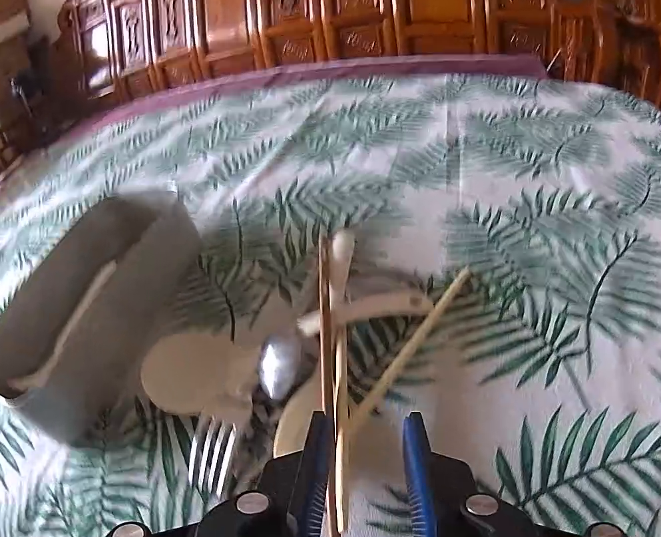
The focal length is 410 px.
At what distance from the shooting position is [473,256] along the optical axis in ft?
0.865

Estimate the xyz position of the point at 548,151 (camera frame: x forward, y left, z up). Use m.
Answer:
(0.357, -0.212, 0.124)

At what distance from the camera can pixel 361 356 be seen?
223 mm

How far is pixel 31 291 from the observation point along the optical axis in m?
0.277

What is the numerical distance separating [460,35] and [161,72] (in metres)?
1.084

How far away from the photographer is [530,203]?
298 millimetres

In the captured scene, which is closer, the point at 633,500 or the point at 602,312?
the point at 633,500

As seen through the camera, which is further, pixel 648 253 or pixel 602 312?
pixel 648 253

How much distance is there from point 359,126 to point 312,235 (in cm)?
20.6

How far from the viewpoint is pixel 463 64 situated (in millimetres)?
948

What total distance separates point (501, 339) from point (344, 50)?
1.187 meters

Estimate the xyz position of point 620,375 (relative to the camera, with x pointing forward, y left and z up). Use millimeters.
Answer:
(176, -156, -53)

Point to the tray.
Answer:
(36,356)

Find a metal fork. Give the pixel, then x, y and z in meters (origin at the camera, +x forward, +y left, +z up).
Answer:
[213, 452], at (0.183, 0.060, -0.089)

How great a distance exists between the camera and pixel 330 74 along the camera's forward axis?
1.037 m

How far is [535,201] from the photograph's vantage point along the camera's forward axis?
11.79 inches

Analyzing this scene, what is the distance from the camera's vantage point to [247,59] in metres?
1.260

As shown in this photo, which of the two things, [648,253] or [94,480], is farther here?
[648,253]

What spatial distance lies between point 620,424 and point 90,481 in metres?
0.299
